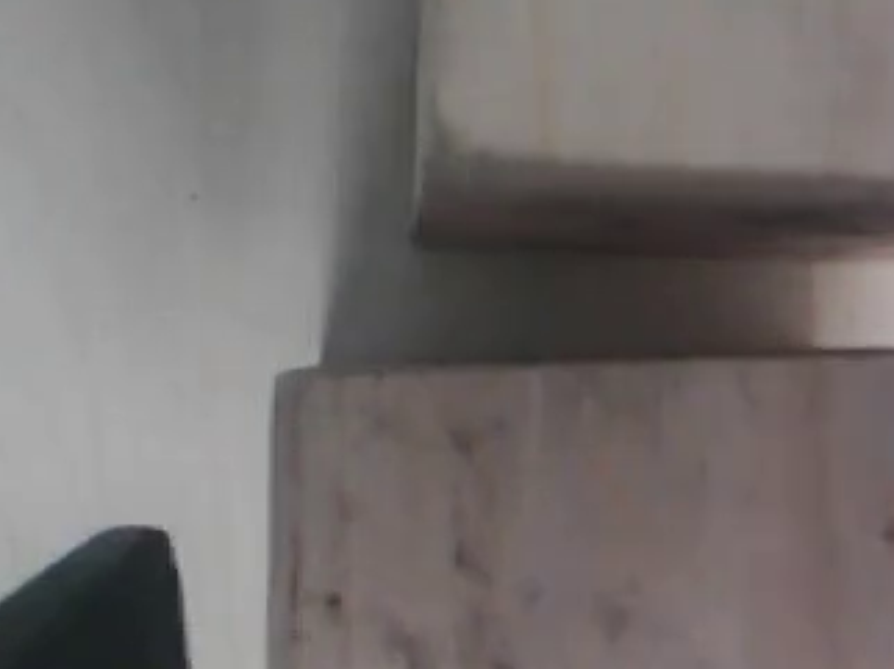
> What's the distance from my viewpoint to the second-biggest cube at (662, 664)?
3.8 in.
